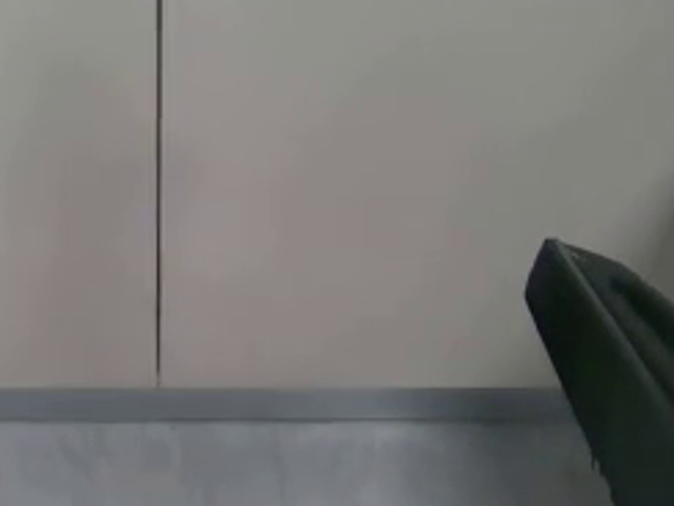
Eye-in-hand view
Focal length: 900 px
Question: In this image, which is closer: the double cabinet doors located at (166, 59) or the spot at pixel (573, 136)?
Answer: the double cabinet doors located at (166, 59)

Question: camera to the spot at pixel (215, 488) distance pls
Answer: 929 mm

Question: Tell me the distance from the viewpoint to the spot at pixel (631, 182).
Answer: 793 mm

Question: Hey, which is nearer the camera, the spot at pixel (215, 466) or the spot at pixel (262, 39)?
Answer: the spot at pixel (262, 39)

Question: I want to know how far the spot at pixel (669, 138) is from the camera.
Answer: 770 mm

Question: distance camera the spot at pixel (345, 408)
Answer: 1013 mm

Question: how far between the spot at pixel (215, 466) and the spot at pixel (345, 408)
Answer: 160 mm

Question: Work out how far the spot at pixel (215, 488) is from the double cabinet doors located at (166, 59).
Answer: 482 mm

